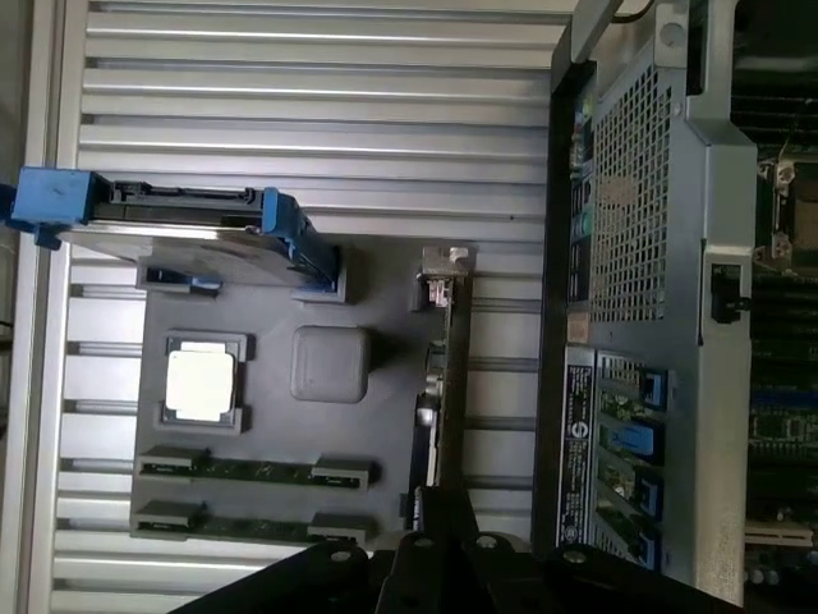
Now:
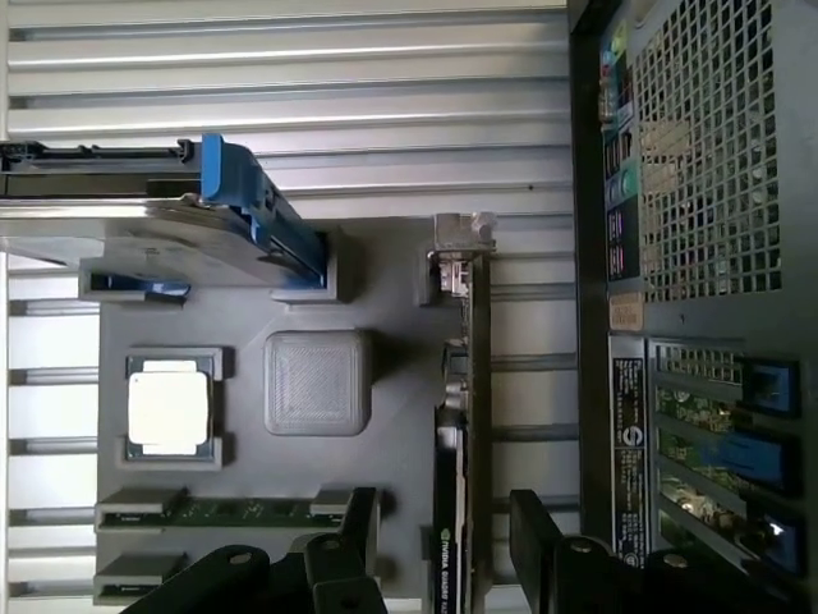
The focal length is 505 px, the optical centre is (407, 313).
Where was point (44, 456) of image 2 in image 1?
[90, 415]
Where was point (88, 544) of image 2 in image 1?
[123, 490]
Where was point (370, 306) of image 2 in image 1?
[371, 308]
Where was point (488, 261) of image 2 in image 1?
[471, 278]
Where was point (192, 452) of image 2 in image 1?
[216, 419]
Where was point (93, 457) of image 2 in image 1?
[133, 418]
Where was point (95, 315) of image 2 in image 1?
[142, 300]
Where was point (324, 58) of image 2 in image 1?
[346, 98]
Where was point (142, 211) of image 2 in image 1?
[213, 235]
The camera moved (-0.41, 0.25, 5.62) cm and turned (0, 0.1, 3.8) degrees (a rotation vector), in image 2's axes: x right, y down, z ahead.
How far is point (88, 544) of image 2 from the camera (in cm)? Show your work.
Same point in image 1: (123, 490)
Lens distortion: small
Without the rotation = (123, 490) rotated by (0, -0.1, -3.8) degrees = (134, 509)
Shift in x = 134 - 88 = 46 px
Pixels from centre = 134 - 407 = -273 px
Depth = (focal length * move right - pixels from centre * move ahead) / shift = (505 * (-0.41) - (-273) * 5.62) / 46 = (-207.05 - (-1534.26)) / 46 = 1327.21 / 46 = 28.9 cm
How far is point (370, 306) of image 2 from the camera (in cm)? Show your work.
Same point in image 1: (371, 308)
Lens distortion: small
Without the rotation = (371, 308) rotated by (0, -0.1, -3.8) degrees = (370, 310)
Shift in y = 310 - 306 = 4 px, too small to triangulate
Depth by eye ≈ 27.7 cm
